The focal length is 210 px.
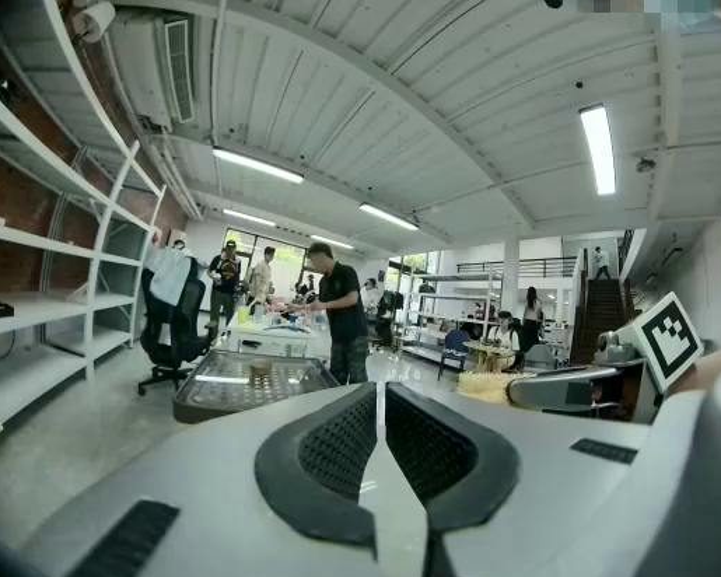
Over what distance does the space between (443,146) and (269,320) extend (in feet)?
8.288

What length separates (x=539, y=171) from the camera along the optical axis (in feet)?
5.996

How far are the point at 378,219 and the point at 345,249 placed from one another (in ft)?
5.075

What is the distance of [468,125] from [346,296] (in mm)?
2034

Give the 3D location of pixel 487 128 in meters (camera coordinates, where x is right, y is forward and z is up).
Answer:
(1.239, 1.547, 1.596)

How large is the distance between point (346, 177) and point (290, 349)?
2578mm

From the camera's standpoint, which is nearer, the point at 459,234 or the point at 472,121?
the point at 472,121

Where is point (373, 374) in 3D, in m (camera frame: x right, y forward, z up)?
(0.184, 3.173, -1.348)

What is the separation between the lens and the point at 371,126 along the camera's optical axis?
1944 millimetres

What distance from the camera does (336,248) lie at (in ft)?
18.180

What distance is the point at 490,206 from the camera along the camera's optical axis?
292.2 centimetres

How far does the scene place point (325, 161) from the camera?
2728mm

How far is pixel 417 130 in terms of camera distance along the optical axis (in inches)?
73.31

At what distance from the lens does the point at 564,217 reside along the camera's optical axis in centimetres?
249.6

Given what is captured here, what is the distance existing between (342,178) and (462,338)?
322.2 centimetres

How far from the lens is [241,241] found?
526.8 centimetres

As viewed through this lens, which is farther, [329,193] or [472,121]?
[329,193]

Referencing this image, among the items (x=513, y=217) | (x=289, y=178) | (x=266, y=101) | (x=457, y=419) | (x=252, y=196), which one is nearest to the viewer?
(x=457, y=419)

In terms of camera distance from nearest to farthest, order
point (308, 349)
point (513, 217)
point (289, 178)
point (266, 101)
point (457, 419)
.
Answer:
point (457, 419), point (308, 349), point (266, 101), point (289, 178), point (513, 217)

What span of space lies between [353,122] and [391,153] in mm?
626

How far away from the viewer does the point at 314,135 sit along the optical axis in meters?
2.207

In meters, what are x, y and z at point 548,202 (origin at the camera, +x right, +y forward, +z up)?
(2.797, 2.322, 1.284)
